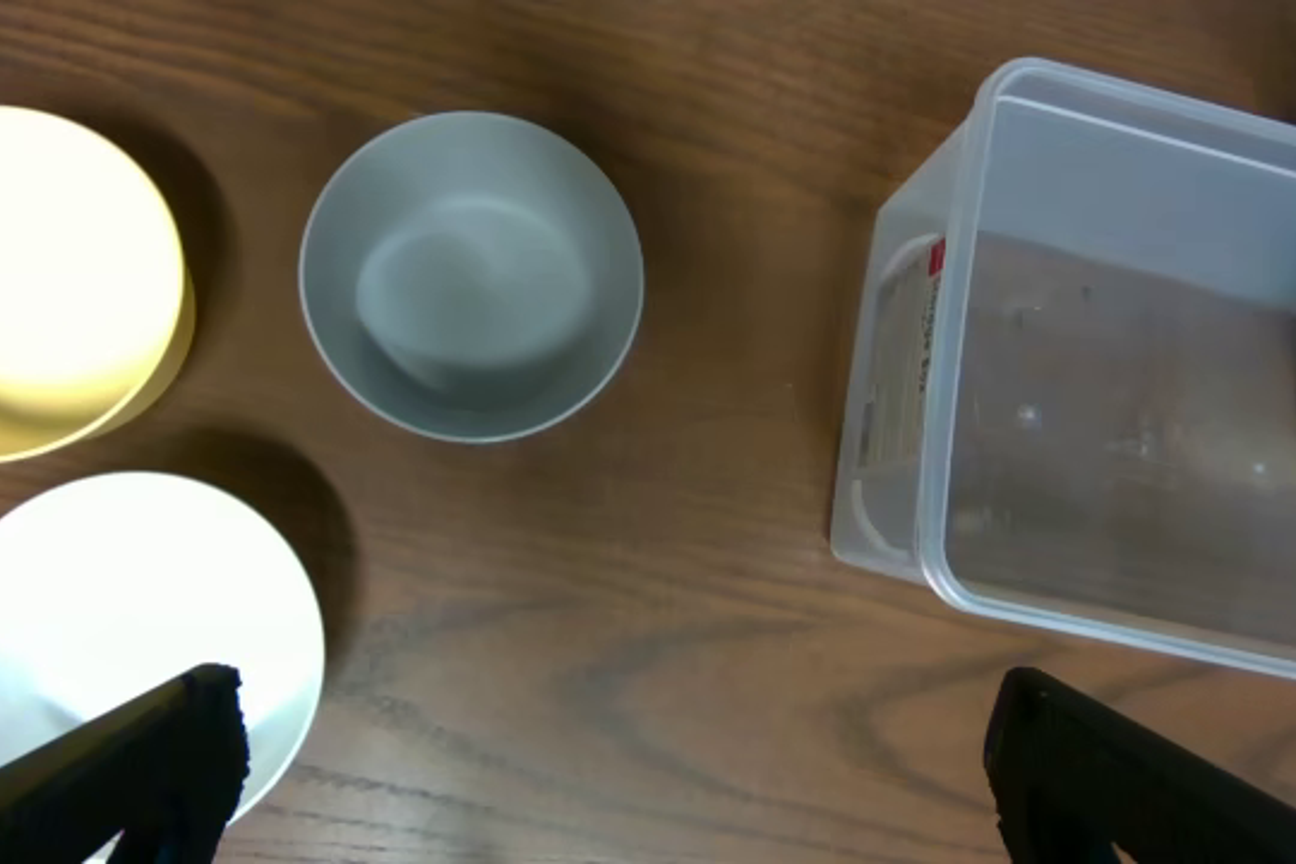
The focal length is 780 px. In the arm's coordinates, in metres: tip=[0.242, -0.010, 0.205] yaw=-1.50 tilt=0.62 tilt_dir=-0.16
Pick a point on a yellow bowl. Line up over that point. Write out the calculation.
Yellow bowl: at (10, 284)
Going straight down, the gripper lands at: (512, 595)
Error right in the image: about -0.193 m
Error up in the image: about 0.114 m
Image right, in the arm's axes = (cos(yaw), sin(yaw)) = (cos(-1.50), sin(-1.50)) = (0.071, -0.997)
Image up, in the arm's axes = (-sin(yaw), cos(yaw)) = (0.997, 0.071)
Move = error right * image right + error up * image up = -0.193 * (0.071, -0.997) + 0.114 * (0.997, 0.071) = (0.100, 0.201) m
Target = tip + move = (0.242, -0.010) + (0.100, 0.201) = (0.342, 0.191) m
Distance to move = sqrt(0.100^2 + 0.201^2) = 0.225 m
Lined up already (within 0.02 m)? 0.225 >= 0.02, so no
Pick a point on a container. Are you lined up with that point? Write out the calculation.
Container: at (1114, 303)
Going straight down, the gripper lands at: (512, 595)
Error right in the image: about 0.275 m
Error up in the image: about 0.135 m
Image right, in the arm's axes = (cos(yaw), sin(yaw)) = (cos(-1.50), sin(-1.50)) = (0.071, -0.997)
Image up, in the arm's axes = (-sin(yaw), cos(yaw)) = (0.997, 0.071)
Move = error right * image right + error up * image up = 0.275 * (0.071, -0.997) + 0.135 * (0.997, 0.071) = (0.154, -0.265) m
Target = tip + move = (0.242, -0.010) + (0.154, -0.265) = (0.396, -0.275) m
Distance to move = sqrt(0.154^2 + (-0.265)^2) = 0.306 m
Lined up (within 0.02 m)? 0.306 >= 0.02, so no
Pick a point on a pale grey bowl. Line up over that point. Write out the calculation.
Pale grey bowl: at (469, 243)
Going straight down, the gripper lands at: (512, 595)
Error right in the image: about -0.022 m
Error up in the image: about 0.142 m
Image right, in the arm's axes = (cos(yaw), sin(yaw)) = (cos(-1.50), sin(-1.50)) = (0.071, -0.997)
Image up, in the arm's axes = (-sin(yaw), cos(yaw)) = (0.997, 0.071)
Move = error right * image right + error up * image up = -0.022 * (0.071, -0.997) + 0.142 * (0.997, 0.071) = (0.140, 0.032) m
Target = tip + move = (0.242, -0.010) + (0.140, 0.032) = (0.382, 0.022) m
Distance to move = sqrt(0.140^2 + 0.032^2) = 0.144 m
Lined up already (within 0.02 m)? 0.144 >= 0.02, so no
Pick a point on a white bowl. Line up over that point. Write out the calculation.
White bowl: at (133, 579)
Going straight down, the gripper lands at: (512, 595)
Error right in the image: about -0.139 m
Error up in the image: about 0.005 m
Image right, in the arm's axes = (cos(yaw), sin(yaw)) = (cos(-1.50), sin(-1.50)) = (0.071, -0.997)
Image up, in the arm's axes = (-sin(yaw), cos(yaw)) = (0.997, 0.071)
Move = error right * image right + error up * image up = -0.139 * (0.071, -0.997) + 0.005 * (0.997, 0.071) = (-0.005, 0.139) m
Target = tip + move = (0.242, -0.010) + (-0.005, 0.139) = (0.237, 0.129) m
Distance to move = sqrt((-0.005)^2 + 0.139^2) = 0.139 m
Lined up already (within 0.02 m)? 0.139 >= 0.02, so no
